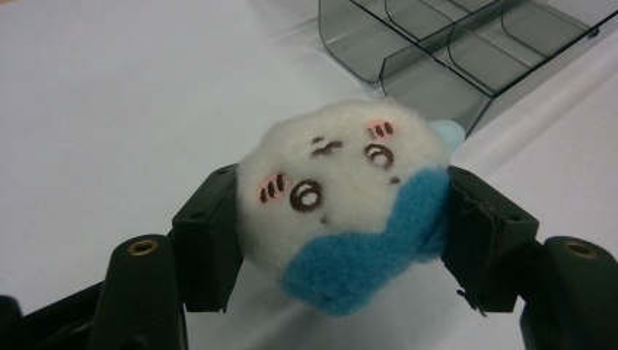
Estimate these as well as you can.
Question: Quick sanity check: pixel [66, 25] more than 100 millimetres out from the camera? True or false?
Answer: true

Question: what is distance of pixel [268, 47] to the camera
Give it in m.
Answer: Pixel [268, 47] sits about 0.222 metres away.

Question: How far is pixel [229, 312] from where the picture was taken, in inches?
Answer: It's 5.1 inches away.

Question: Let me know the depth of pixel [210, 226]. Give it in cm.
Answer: 6.8 centimetres from the camera.

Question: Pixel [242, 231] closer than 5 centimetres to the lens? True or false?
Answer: false

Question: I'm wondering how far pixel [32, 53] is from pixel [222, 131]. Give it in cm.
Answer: 15.5 centimetres or so.

